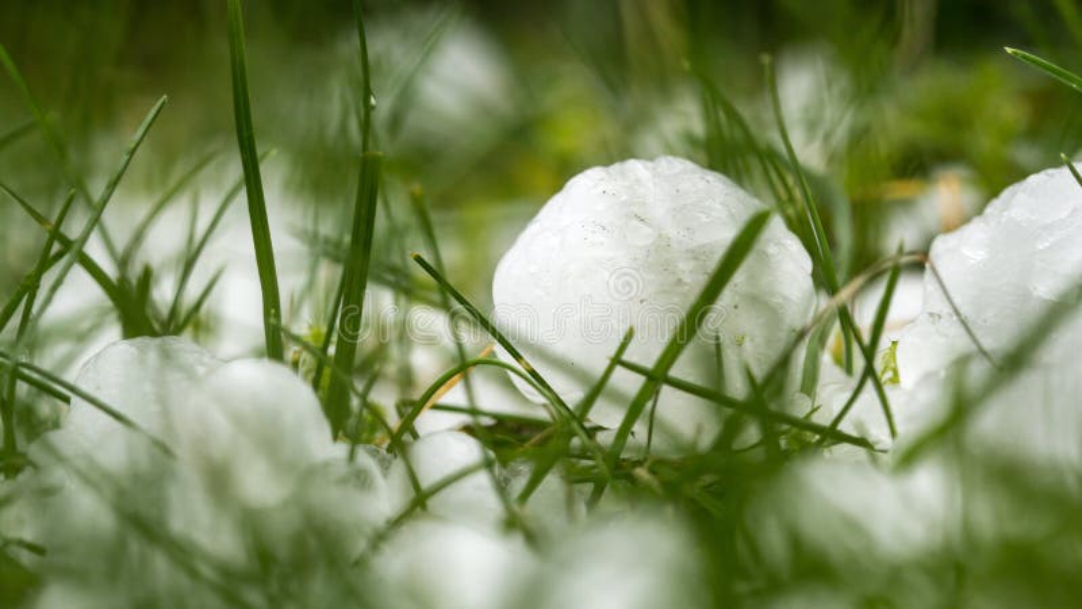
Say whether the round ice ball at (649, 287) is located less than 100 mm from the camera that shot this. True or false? false
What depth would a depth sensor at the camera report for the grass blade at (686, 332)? 150 mm
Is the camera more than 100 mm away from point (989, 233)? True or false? true
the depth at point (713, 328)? 160 mm
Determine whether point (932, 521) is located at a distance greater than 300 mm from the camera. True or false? false
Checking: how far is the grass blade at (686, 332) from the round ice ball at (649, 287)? 12 mm
